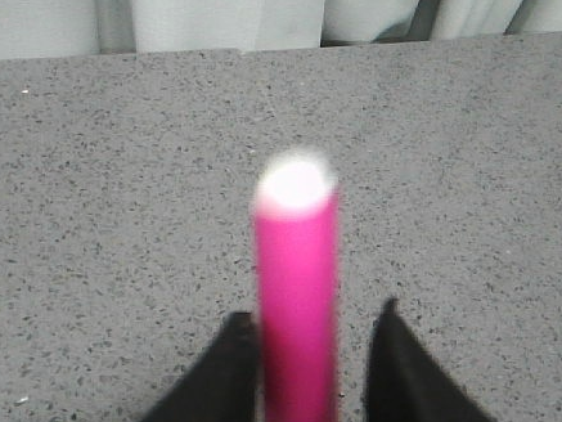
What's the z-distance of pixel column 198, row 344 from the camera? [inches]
about 10.6 inches
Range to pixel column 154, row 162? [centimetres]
about 32.9 centimetres
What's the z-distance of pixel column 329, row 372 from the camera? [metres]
about 0.109 metres
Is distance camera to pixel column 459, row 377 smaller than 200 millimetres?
no
